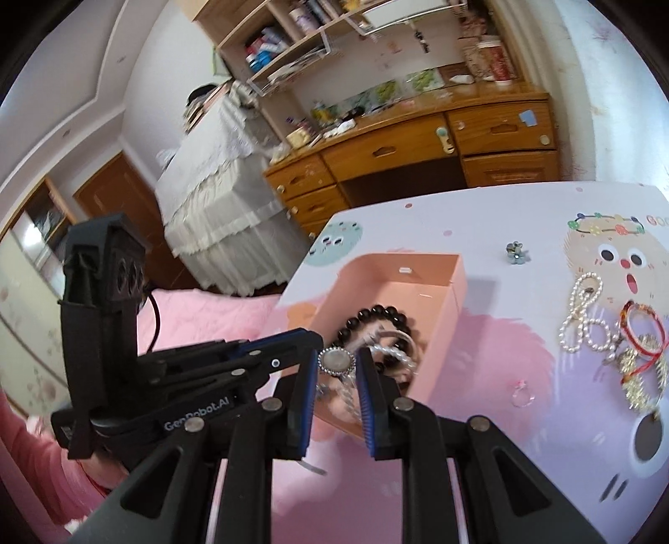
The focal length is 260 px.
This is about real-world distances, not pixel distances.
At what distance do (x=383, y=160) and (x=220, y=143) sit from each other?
87.5 cm

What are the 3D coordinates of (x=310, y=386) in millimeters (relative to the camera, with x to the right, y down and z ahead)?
(-10, 37, 92)

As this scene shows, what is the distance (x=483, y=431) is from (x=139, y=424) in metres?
0.123

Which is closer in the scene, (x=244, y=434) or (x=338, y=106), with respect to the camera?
(x=244, y=434)

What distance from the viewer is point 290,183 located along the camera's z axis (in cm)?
106.1

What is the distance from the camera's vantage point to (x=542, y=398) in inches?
5.30

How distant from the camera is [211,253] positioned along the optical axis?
64.30 inches

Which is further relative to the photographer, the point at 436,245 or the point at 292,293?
the point at 292,293

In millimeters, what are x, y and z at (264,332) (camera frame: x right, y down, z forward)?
(-107, 67, 368)

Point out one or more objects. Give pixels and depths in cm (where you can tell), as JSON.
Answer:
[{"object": "red bangle", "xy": [640, 331]}, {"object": "peach open box", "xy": [454, 274], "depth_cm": 20.1}, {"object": "pearl necklace", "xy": [581, 318]}, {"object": "black bead bracelet", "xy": [376, 314]}, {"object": "silver wristwatch", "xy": [335, 361], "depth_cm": 13.5}, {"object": "clear ring", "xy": [523, 396]}]

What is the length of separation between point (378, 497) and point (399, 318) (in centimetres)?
16.9

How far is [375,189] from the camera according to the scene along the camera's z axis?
0.936 metres

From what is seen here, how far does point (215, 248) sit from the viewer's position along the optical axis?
1555 millimetres

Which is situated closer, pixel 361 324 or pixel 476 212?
pixel 361 324

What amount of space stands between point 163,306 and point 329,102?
1.476m

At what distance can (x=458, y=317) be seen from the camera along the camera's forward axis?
226 millimetres

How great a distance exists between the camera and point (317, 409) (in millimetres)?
226

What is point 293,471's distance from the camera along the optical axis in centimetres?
19.7
